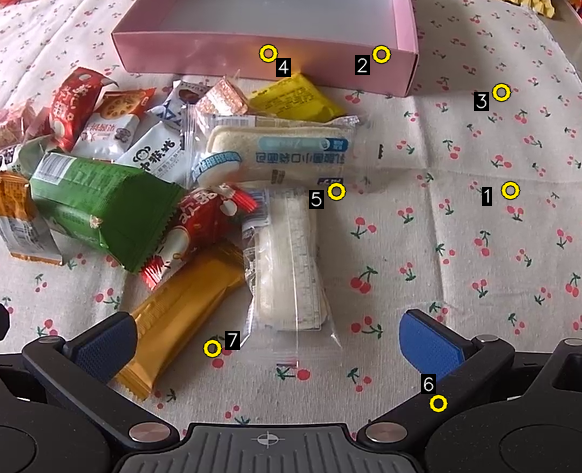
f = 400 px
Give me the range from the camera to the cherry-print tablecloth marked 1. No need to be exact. 260mm
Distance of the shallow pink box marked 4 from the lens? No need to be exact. 286mm
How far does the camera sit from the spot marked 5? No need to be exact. 260mm
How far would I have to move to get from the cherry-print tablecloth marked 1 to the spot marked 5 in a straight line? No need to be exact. 130mm
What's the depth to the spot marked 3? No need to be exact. 311mm
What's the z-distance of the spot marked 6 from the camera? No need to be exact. 66mm
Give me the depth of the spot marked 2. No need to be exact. 271mm
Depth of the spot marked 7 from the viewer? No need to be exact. 211mm
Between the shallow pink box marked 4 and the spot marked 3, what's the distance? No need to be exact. 210mm
